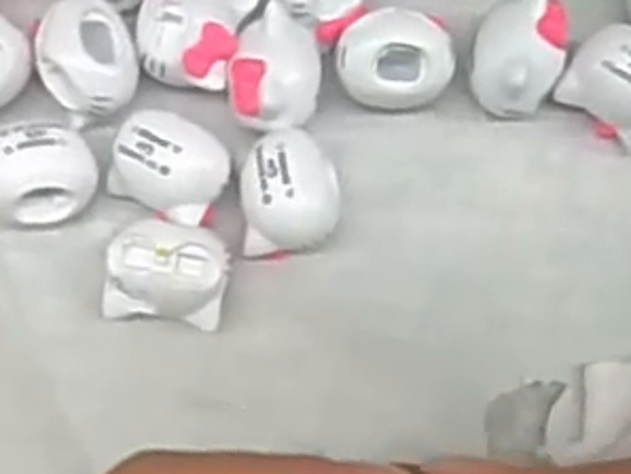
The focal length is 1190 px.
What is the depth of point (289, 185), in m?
0.246
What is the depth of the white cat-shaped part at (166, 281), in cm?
25.0
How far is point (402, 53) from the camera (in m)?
0.253
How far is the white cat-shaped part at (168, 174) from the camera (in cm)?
25.2
